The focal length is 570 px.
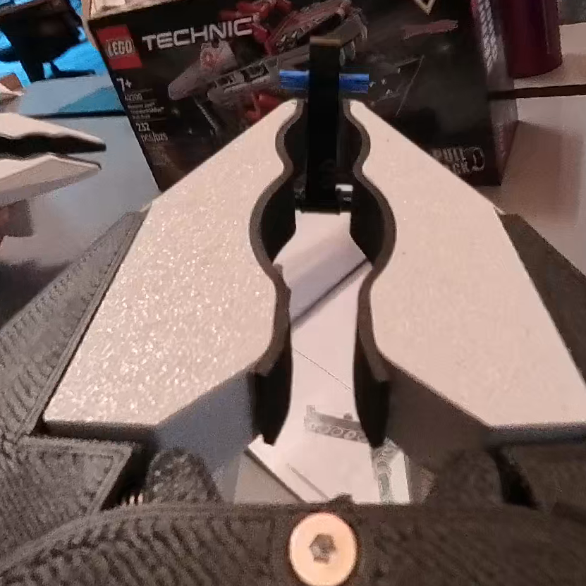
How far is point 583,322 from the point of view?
0.251 ft

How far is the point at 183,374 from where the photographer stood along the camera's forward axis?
0.243 ft

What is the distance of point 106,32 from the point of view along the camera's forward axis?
0.364m

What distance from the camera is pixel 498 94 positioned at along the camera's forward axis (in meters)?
0.310

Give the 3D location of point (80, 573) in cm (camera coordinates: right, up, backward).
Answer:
(-1.8, -2.2, -5.6)

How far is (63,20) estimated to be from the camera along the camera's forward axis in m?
3.605

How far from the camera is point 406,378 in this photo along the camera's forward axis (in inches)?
2.85

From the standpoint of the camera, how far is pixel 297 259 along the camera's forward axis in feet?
0.902

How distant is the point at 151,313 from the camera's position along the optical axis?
80mm

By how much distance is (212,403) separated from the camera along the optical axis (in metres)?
0.072
